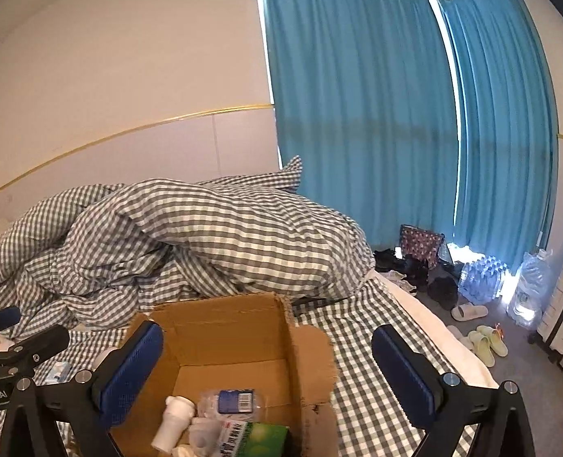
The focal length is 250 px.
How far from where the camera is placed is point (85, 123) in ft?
3.471

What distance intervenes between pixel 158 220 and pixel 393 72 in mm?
1781

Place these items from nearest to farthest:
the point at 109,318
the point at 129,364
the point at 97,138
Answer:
the point at 129,364 < the point at 109,318 < the point at 97,138

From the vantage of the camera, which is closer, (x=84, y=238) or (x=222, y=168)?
(x=84, y=238)

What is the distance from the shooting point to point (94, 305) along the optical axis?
523 millimetres

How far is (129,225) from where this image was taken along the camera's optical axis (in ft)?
1.520

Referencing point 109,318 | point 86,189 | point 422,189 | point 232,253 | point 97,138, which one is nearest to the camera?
point 232,253

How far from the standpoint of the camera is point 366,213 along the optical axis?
1709mm

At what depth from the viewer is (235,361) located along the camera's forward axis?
0.409 metres

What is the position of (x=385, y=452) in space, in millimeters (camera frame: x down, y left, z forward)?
(300, -150, 218)

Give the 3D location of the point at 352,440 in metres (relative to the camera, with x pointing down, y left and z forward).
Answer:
(0.292, -0.105, 0.248)

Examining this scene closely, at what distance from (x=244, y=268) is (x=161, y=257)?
0.896 ft

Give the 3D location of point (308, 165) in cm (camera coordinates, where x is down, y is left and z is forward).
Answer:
(-38.2, -16.6, 149.2)

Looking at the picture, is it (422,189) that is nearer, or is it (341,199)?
(341,199)

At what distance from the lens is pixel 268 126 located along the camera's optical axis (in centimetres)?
132.4

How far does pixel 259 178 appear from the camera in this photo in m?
0.962

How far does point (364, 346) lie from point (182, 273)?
1.315 ft

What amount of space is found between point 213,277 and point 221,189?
17.7cm

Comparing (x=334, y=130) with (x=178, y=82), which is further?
(x=334, y=130)

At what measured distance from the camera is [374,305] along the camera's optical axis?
1.674 feet

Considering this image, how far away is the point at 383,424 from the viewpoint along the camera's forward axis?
0.262 m

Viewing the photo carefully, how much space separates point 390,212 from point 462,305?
854 mm

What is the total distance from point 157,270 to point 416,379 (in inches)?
23.34
